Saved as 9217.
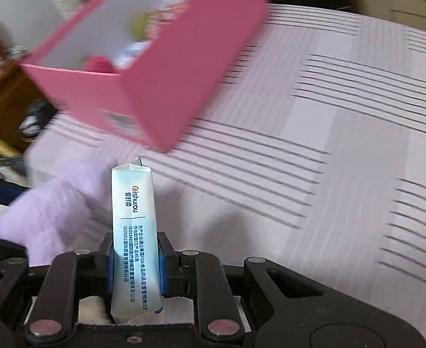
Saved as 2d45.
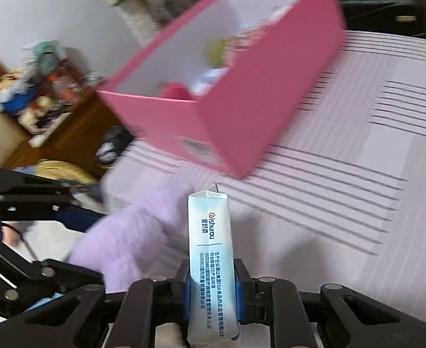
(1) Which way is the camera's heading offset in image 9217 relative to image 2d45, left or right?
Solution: right
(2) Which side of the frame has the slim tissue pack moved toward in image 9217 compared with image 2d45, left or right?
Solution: left
